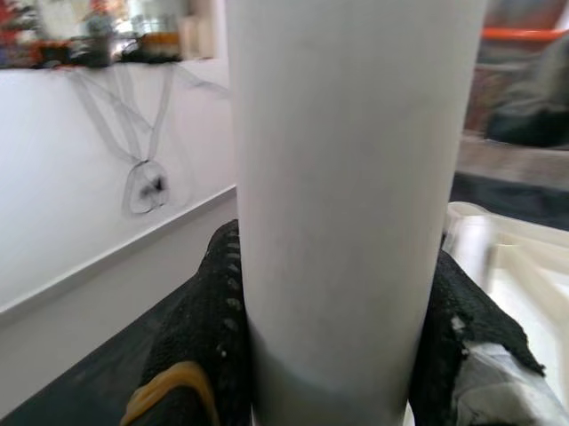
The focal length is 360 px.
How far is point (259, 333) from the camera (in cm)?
6.1
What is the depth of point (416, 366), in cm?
6.7
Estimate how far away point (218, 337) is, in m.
0.06
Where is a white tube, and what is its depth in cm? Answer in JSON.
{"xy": [350, 88], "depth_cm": 5.1}
